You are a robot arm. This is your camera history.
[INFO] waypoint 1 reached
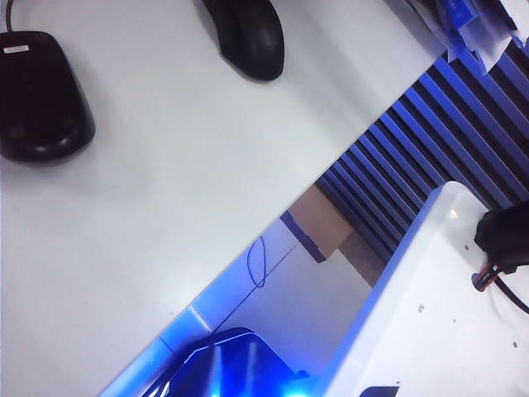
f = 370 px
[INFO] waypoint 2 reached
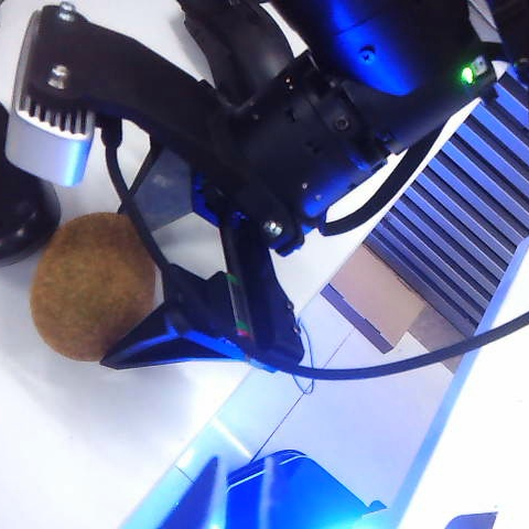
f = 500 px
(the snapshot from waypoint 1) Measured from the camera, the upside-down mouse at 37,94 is twenty-two centimetres away.
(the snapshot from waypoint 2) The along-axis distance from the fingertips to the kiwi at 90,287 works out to twelve centimetres.
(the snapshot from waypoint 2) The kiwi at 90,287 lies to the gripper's left.
